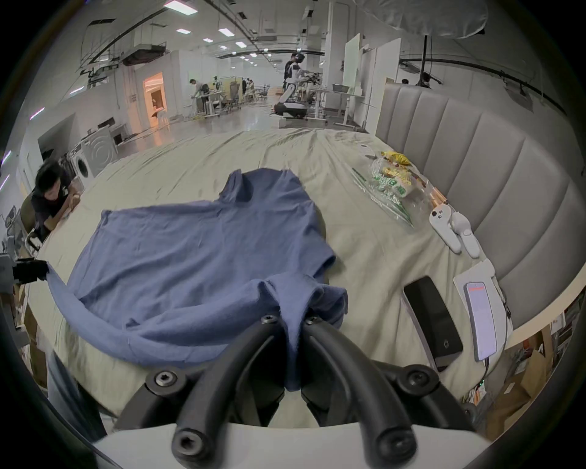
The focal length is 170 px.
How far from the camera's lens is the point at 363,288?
243 millimetres

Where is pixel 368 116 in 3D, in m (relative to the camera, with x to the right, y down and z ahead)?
(1.394, -2.200, 2.542)

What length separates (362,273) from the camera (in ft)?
0.859

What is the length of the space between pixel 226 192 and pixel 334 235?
25.1 centimetres

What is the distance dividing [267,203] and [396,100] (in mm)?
829

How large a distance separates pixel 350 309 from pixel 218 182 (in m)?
0.430

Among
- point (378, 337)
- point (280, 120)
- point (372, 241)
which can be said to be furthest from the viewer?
point (280, 120)

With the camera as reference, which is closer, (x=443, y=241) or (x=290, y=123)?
(x=443, y=241)

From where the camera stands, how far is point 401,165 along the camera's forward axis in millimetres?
397

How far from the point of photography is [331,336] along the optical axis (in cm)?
7.1

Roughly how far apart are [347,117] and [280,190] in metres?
3.744

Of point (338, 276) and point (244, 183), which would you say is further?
point (244, 183)

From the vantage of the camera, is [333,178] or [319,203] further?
[333,178]

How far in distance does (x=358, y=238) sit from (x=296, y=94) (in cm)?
418.7

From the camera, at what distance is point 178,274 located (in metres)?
0.244

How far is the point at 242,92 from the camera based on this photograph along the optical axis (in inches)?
178.92

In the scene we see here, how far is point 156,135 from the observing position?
345.6cm

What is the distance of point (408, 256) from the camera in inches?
11.12

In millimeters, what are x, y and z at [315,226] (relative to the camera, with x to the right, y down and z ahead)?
(39, -15, 301)

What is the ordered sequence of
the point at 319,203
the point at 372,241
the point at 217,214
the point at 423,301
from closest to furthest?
1. the point at 423,301
2. the point at 372,241
3. the point at 217,214
4. the point at 319,203

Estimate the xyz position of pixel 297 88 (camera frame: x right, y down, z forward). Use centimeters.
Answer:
(9.6, -315.7, 286.8)

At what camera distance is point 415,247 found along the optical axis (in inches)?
11.71

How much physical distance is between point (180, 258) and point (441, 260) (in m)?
0.511
